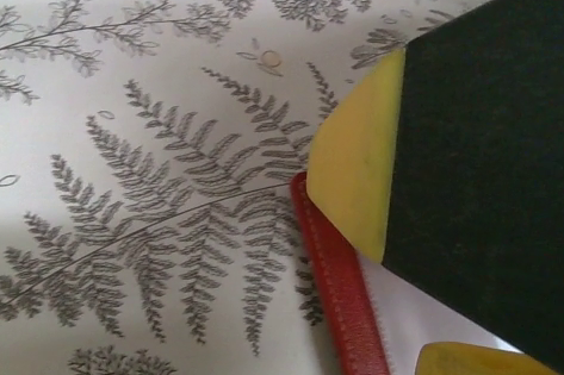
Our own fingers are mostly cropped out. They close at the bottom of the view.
Measured sideways from the fingers, the position of the red card holder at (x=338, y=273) is 39 mm right.
